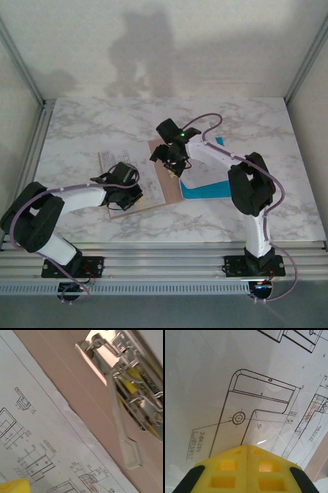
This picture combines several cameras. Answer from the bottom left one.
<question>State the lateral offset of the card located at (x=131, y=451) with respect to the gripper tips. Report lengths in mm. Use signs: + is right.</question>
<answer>18</answer>
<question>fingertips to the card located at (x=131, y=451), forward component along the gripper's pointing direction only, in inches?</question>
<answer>0.3</answer>
